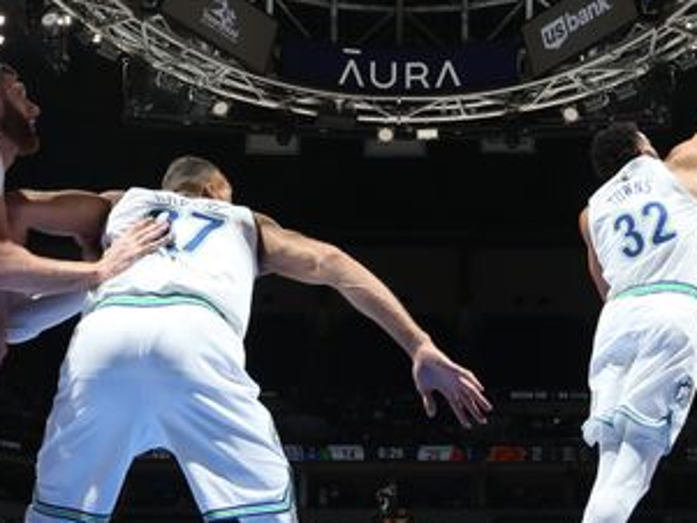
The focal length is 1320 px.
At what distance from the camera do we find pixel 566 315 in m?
39.8

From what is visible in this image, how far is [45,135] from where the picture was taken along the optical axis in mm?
33425

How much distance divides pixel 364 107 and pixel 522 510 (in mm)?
19866

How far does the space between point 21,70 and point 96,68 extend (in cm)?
164

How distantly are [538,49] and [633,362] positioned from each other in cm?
1374

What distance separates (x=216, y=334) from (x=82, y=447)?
54 cm

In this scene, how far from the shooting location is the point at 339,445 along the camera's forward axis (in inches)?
1471

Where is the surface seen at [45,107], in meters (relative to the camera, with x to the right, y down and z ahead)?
(-7.29, -3.72, 32.05)

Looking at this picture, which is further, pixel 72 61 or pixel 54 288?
pixel 72 61

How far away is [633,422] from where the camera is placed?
5623 millimetres

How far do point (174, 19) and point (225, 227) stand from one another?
1354 cm

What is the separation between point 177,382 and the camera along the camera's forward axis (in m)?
4.04

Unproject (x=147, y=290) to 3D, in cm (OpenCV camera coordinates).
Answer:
(-63, 9, 418)

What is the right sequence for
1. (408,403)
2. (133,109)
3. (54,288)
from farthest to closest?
(408,403) → (133,109) → (54,288)

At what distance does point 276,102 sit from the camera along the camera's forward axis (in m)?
20.3

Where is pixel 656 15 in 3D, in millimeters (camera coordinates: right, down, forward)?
(3975, -3184, 16886)

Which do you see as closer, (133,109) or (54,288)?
(54,288)

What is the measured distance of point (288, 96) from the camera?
20.5 metres

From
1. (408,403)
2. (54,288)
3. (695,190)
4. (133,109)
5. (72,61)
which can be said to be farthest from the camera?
(408,403)

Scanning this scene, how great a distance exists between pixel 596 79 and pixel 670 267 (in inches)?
572

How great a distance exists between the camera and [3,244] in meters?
4.07

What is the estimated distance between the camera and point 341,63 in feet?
64.1
